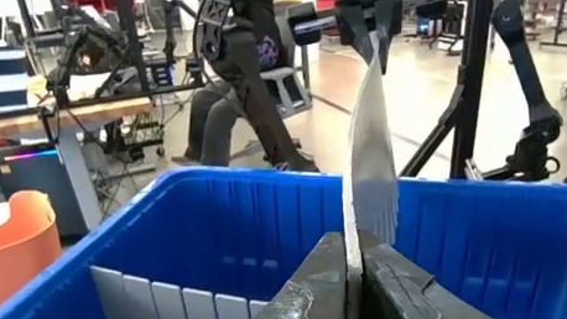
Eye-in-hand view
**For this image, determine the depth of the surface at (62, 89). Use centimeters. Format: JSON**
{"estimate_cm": 175.3}

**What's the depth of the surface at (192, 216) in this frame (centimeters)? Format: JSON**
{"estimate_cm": 54.7}

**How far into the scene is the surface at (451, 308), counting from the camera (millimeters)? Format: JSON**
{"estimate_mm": 61}

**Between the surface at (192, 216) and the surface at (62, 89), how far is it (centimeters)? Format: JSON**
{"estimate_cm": 149.0}

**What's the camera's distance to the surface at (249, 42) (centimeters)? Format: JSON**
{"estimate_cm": 63.5}

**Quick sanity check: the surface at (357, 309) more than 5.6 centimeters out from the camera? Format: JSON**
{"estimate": true}

